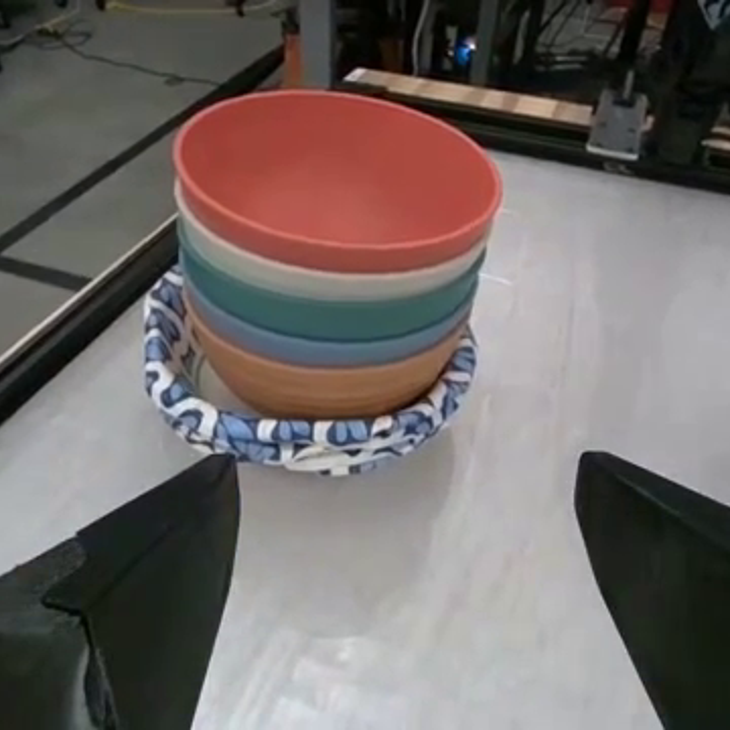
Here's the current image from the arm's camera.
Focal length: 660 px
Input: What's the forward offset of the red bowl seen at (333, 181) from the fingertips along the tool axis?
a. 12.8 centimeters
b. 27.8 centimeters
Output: b
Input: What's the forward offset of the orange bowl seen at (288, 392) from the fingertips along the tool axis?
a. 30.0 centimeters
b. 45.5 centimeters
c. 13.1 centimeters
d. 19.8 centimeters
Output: d
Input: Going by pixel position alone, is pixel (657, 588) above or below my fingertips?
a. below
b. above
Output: a
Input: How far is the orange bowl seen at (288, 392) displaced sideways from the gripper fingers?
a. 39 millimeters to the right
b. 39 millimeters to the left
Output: b
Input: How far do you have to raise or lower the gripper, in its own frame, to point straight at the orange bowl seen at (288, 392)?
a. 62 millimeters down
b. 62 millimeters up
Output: a
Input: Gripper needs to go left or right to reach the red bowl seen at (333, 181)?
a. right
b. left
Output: b
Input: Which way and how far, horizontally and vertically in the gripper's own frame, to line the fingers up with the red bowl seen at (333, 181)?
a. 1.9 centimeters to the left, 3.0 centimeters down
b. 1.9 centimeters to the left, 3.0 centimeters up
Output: b
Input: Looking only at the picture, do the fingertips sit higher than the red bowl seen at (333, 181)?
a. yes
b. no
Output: b
